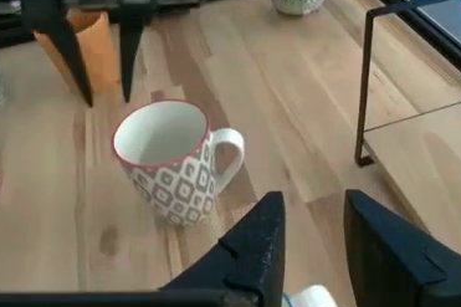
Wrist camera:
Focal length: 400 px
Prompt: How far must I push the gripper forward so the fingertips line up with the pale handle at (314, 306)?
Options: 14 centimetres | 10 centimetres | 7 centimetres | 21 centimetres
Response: 10 centimetres

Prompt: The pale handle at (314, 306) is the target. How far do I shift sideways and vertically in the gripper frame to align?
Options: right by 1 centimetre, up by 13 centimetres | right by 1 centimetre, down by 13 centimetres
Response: right by 1 centimetre, down by 13 centimetres

